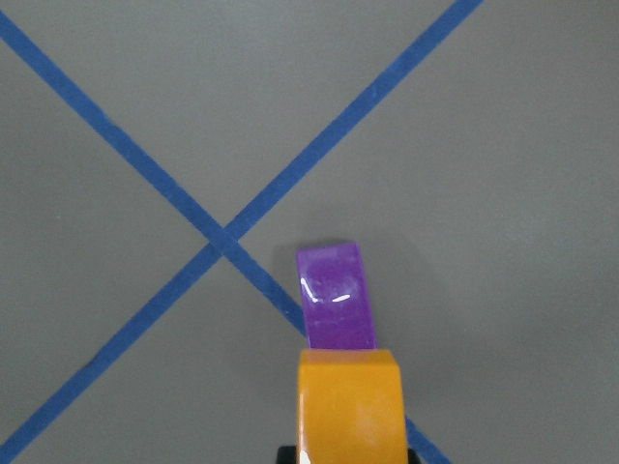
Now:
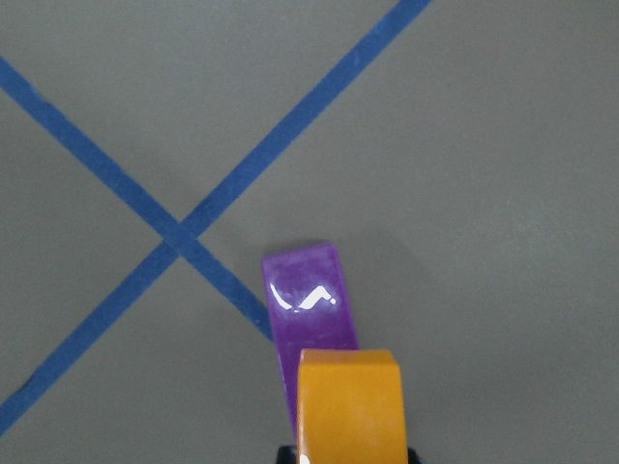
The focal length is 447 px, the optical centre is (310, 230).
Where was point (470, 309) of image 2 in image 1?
[468, 306]
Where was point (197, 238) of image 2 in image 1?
[238, 241]
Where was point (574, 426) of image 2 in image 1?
[558, 410]
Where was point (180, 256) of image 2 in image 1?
[223, 256]
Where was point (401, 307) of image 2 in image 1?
[409, 303]
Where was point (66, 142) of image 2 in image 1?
[130, 159]
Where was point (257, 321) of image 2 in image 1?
[286, 312]
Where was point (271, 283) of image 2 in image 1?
[301, 280]
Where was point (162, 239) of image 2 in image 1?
[208, 241]
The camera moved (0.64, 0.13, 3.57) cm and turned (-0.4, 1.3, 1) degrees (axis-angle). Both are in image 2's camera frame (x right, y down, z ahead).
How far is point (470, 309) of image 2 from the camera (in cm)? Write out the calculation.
In image 1: (468, 306)
Lens distortion: small
With the camera's turn undone = (468, 306) rotated by (0.4, -1.3, -1) degrees = (458, 300)
Shift in x = 458 - 470 = -12 px
Pixels from centre = 458 - 310 = 148 px
Depth = (focal length * move right - pixels from centre * move ahead) / shift = (447 * 0.64 - 148 * 3.57) / (-12) = (286.08 - 528.36) / (-12) = -242.28 / (-12) = 20.2 cm
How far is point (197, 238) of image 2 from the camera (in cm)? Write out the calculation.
In image 1: (238, 241)
Lens distortion: small
With the camera's turn undone = (238, 241) rotated by (0.4, -1.3, -1) degrees = (228, 239)
Shift in x = 228 - 197 = 31 px
Pixels from centre = 228 - 310 = -82 px
Depth = (focal length * move right - pixels from centre * move ahead) / shift = (447 * 0.64 - (-82) * 3.57) / 31 = (286.08 - (-292.74)) / 31 = 578.82 / 31 = 18.7 cm
